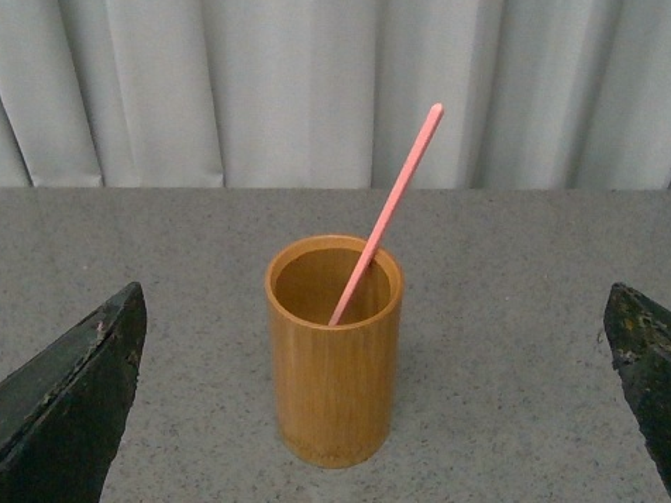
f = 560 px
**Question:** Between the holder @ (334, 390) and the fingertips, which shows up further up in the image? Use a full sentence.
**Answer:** In the image, the fingertips appear further up.

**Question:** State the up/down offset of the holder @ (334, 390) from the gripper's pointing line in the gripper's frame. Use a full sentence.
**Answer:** In the gripper's own frame, the holder's up/down displacement from the approach line is 197 mm down.

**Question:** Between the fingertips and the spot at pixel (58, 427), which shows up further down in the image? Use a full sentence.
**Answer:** The spot at pixel (58, 427) is further down in the image.

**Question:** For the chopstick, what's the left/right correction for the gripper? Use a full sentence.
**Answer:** The TCP must translate sideways to align with the chopstick, by 38 mm right.

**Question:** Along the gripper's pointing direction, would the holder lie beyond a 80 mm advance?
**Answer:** yes

